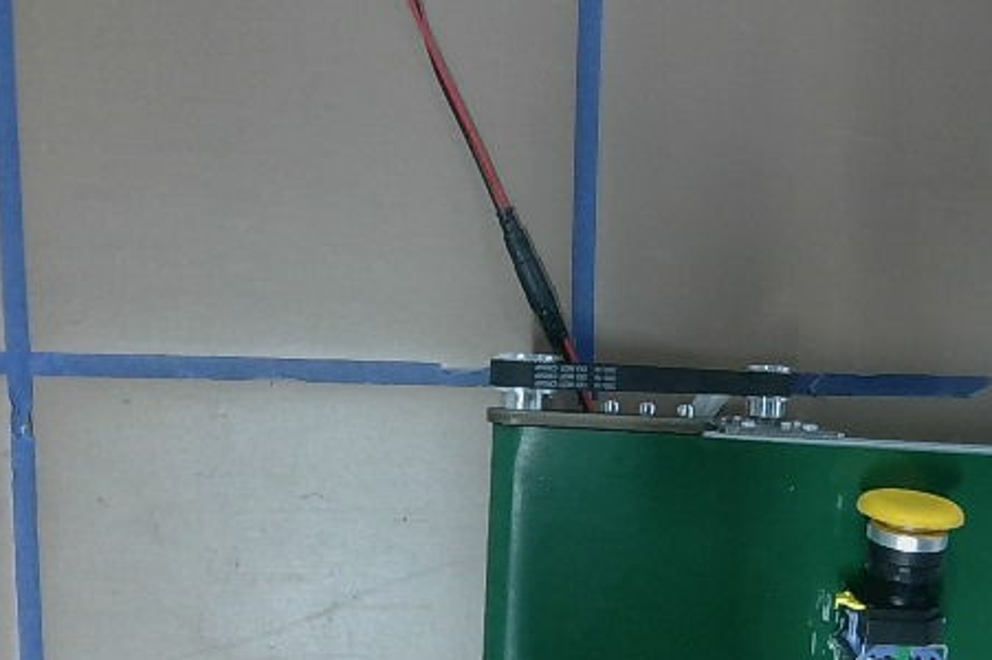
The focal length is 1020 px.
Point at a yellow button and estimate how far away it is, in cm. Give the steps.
Location: (902, 509)
Opposite edges: (861, 510), (962, 510)
Span in the image = 962 - 861 = 101 px
True span ~ 3.9 cm
Depth = focal length * true span / span in the image = 1020 * 3.9 / 101 = 39.4 cm
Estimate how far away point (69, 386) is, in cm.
43.5
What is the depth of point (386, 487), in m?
0.451
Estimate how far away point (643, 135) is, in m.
0.440
